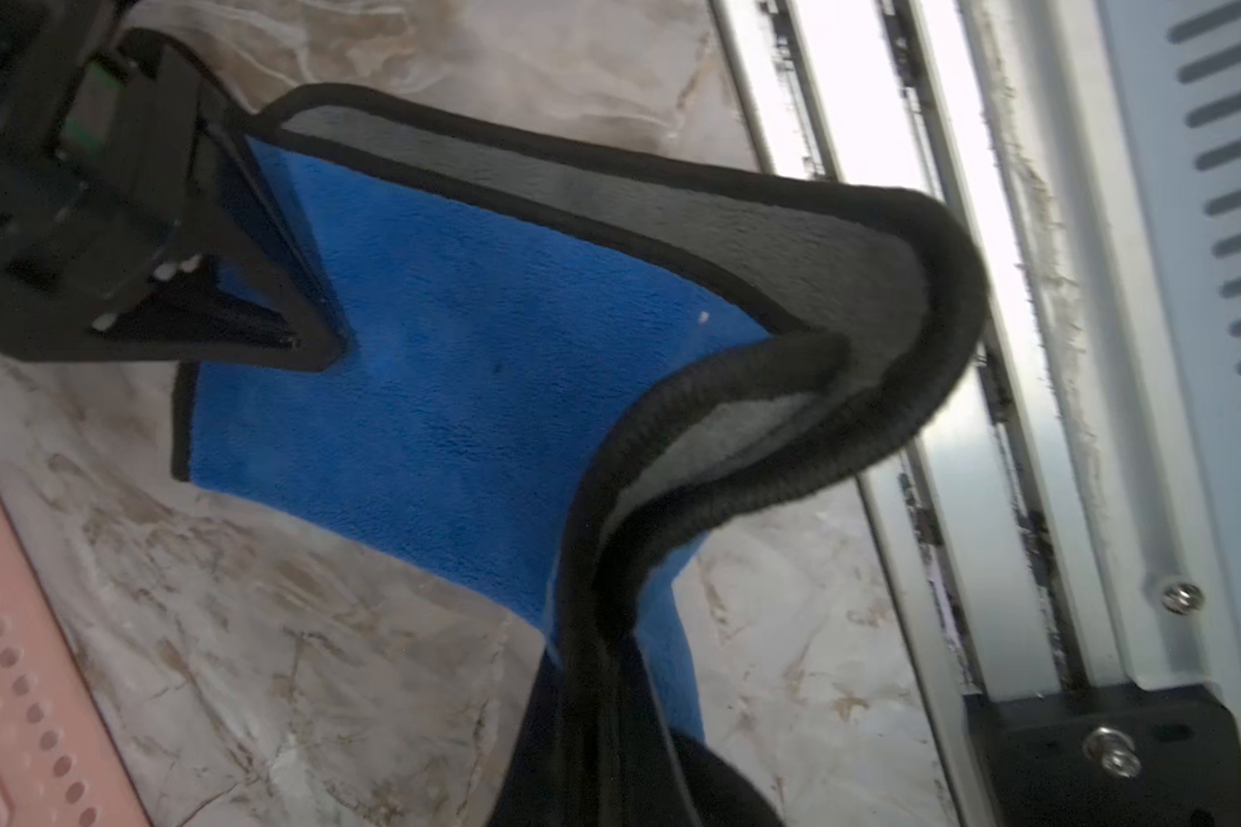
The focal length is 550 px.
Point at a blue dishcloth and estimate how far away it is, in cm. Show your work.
Location: (513, 327)
Opposite edges: (376, 548), (516, 218)
Size in pixels = sqrt((516 - 376)^2 + (548 - 218)^2) = 358 px
Physical size: about 13.2 cm
Depth = focal length * physical size / size in pixels = 550 * 13.2 / 358 = 20.3 cm
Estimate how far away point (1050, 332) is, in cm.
16.5
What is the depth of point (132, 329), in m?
0.143
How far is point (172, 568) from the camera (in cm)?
25.3
